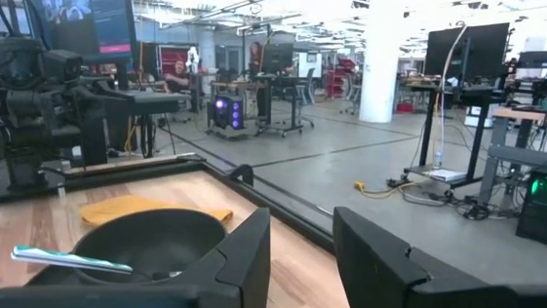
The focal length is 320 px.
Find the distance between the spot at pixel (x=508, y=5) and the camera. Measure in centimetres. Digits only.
454.1
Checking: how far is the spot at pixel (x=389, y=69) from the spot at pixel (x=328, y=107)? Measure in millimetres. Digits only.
1393
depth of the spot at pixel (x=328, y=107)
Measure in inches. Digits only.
234.9
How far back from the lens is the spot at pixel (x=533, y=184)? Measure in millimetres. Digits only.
2024
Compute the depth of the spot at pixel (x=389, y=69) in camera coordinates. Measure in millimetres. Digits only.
4871
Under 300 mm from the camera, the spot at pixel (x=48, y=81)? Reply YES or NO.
NO
